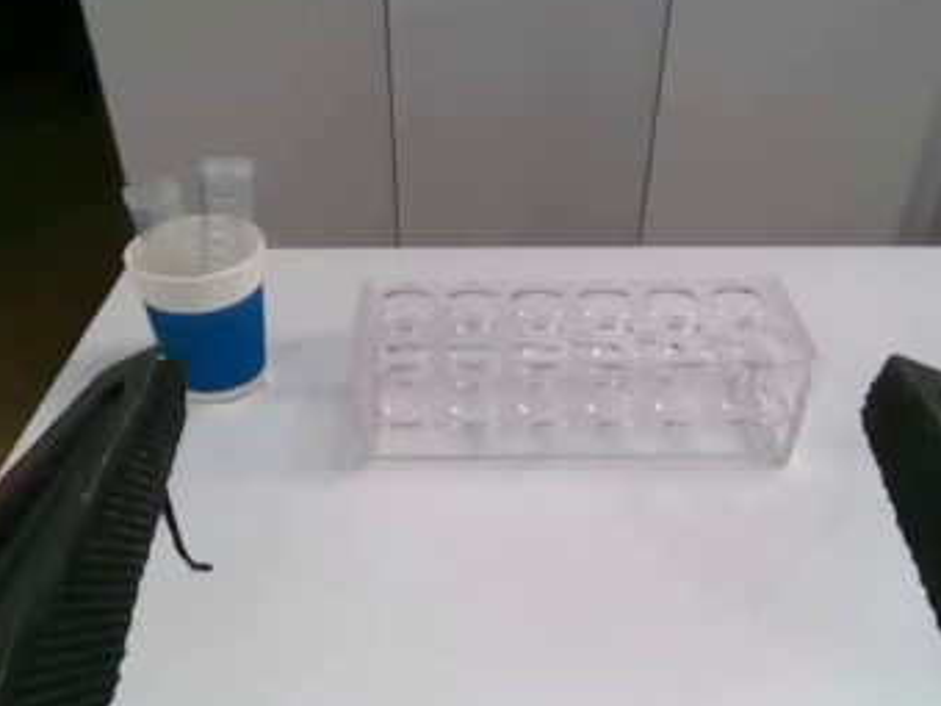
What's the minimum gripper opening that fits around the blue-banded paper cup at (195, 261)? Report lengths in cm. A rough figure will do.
Something like 6 cm.
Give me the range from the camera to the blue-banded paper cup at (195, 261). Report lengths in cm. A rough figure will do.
Looks like 50 cm.
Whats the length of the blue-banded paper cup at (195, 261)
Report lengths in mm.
Roughly 106 mm.
